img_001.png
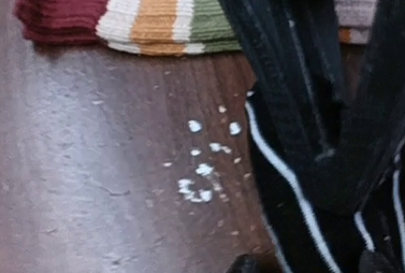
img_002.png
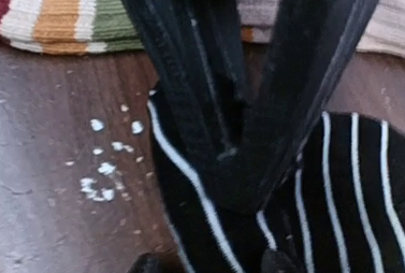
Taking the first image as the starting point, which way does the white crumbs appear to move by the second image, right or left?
Left.
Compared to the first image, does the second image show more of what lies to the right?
Yes.
